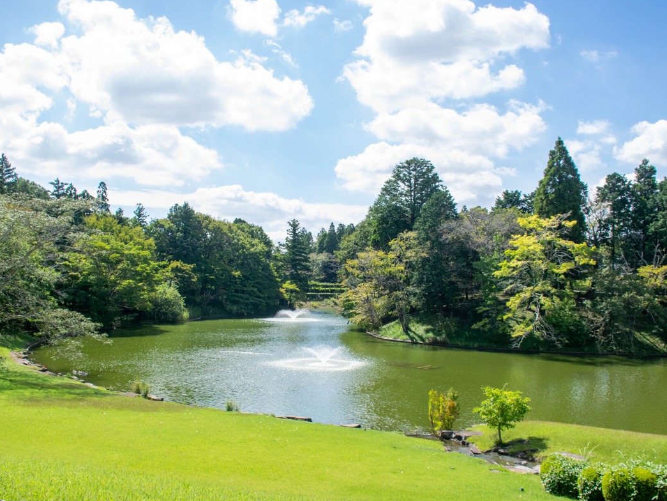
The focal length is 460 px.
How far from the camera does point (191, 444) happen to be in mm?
10720

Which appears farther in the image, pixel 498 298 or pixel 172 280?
pixel 172 280

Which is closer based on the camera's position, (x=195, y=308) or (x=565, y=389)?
(x=565, y=389)

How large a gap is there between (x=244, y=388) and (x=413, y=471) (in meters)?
12.3

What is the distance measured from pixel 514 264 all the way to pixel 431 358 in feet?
32.2

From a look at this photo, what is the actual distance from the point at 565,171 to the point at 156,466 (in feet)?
136

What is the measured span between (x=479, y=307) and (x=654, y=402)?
17.8 m

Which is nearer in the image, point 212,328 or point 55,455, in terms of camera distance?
point 55,455

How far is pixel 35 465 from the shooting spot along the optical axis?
292 inches

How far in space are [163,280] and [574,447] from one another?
46.2 m

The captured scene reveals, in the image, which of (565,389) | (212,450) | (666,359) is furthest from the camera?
(666,359)

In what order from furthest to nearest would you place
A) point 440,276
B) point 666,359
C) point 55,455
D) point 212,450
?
point 440,276, point 666,359, point 212,450, point 55,455

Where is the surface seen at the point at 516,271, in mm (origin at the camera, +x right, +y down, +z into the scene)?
(13775, 1585, 35048)

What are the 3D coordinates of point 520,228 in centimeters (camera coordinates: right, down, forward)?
(1557, -181, 3890)

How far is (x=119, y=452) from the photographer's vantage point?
31.2ft

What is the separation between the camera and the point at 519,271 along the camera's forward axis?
3518 centimetres

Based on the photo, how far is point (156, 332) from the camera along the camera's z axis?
1587 inches

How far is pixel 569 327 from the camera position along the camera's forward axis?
34.2 meters

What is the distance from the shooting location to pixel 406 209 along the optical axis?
172 feet

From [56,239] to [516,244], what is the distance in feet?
98.5

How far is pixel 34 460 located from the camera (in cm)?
794

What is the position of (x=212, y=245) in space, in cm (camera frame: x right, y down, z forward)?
(-1790, -77, 6709)

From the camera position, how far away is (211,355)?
29.3m
